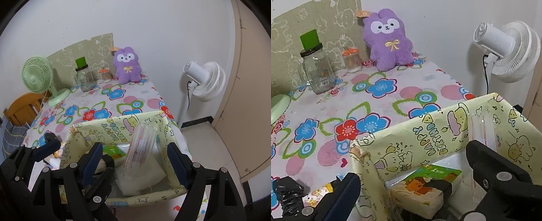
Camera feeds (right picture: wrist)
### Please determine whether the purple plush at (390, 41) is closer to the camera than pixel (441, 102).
no

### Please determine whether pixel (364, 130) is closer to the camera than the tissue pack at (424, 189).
no

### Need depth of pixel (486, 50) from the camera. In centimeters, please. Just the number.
64.5

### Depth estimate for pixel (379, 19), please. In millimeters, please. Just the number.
511

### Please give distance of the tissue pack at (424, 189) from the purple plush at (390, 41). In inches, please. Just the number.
17.6

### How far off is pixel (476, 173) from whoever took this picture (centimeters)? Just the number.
8.1

